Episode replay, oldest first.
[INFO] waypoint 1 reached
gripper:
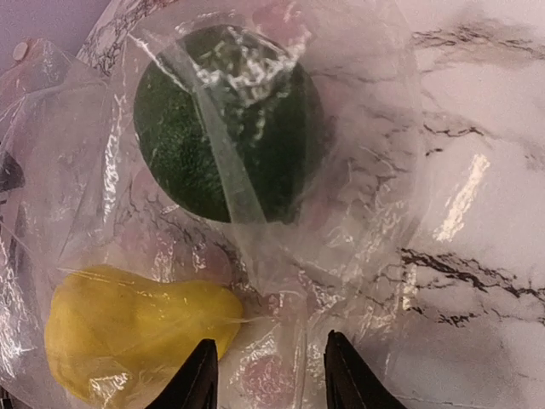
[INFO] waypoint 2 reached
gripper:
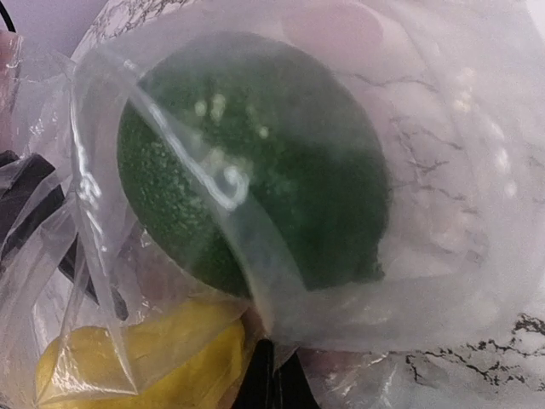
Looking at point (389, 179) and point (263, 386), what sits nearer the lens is point (263, 386).
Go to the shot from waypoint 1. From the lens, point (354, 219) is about 0.104 m away.
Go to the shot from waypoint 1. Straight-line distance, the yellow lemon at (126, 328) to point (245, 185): 0.072 m.
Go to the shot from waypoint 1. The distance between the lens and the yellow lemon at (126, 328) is 0.099 m.
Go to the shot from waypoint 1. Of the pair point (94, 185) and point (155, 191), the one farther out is point (94, 185).
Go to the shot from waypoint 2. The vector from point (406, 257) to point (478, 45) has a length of 0.086 m.
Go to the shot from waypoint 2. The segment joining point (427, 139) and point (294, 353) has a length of 0.081 m.
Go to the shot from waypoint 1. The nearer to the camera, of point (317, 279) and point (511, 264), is point (511, 264).
